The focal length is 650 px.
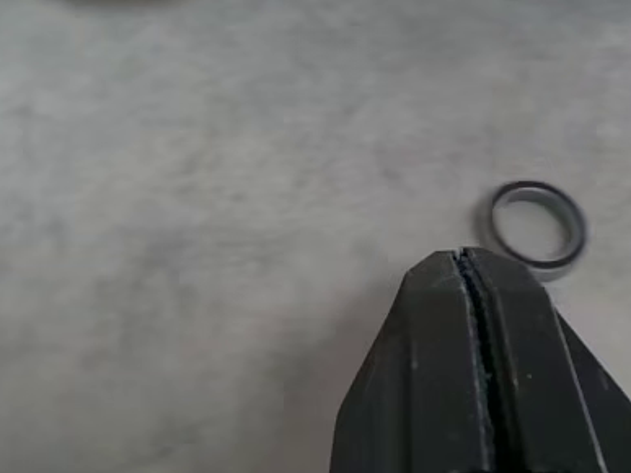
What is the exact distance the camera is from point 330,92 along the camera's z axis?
0.13 m

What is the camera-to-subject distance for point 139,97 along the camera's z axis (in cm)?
12.8

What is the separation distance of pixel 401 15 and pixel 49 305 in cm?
9.4

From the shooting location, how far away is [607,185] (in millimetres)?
121

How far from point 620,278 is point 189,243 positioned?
0.08 m

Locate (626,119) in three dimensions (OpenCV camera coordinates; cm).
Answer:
(6.7, -2.5, 13.0)

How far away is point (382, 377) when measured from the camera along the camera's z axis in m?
0.07

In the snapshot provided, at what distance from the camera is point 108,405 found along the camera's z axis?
99 millimetres

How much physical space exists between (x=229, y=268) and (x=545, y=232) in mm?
57

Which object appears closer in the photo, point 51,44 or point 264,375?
point 264,375

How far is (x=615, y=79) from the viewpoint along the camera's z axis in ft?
0.45

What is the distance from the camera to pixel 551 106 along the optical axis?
131 mm

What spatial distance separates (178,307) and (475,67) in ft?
0.26

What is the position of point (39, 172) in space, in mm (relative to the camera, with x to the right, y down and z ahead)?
(-49, -12, 119)

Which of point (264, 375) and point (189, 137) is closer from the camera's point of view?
point (264, 375)

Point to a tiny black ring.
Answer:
[535,224]

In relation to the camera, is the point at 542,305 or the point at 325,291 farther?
the point at 325,291

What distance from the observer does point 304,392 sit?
9.9 centimetres
